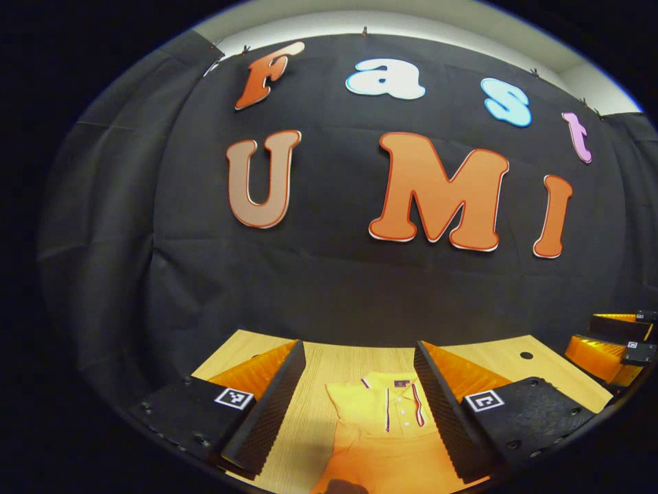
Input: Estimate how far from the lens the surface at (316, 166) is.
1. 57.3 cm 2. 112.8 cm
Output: 1
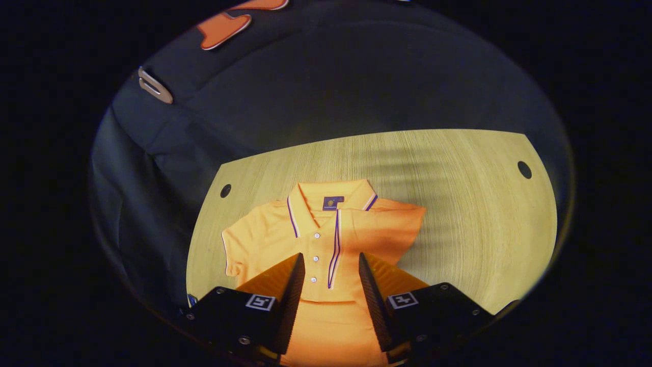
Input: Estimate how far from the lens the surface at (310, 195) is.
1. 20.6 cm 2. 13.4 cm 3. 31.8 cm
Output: 3
